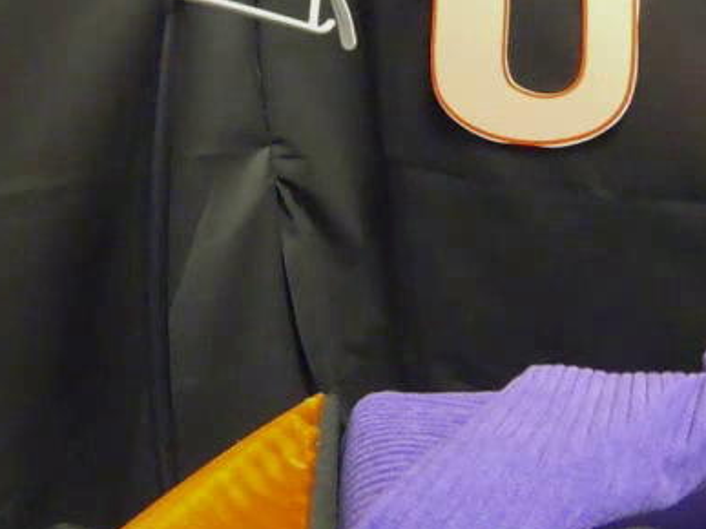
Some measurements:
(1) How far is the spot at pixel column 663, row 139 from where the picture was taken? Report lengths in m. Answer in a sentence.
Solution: The spot at pixel column 663, row 139 appears at a camera distance of 0.530m.
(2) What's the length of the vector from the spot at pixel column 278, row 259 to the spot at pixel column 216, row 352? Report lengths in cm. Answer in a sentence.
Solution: The estimated distance from the spot at pixel column 216, row 352 to the spot at pixel column 278, row 259 is 17.9cm.
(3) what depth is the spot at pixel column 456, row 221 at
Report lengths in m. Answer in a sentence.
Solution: The estimated depth of the spot at pixel column 456, row 221 from the camera is 0.660m.
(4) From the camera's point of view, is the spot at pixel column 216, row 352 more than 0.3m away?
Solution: yes
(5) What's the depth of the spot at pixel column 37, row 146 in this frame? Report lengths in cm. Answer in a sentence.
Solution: The distance between the lens and the spot at pixel column 37, row 146 is 46.1cm.
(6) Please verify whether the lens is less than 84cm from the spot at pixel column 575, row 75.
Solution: yes
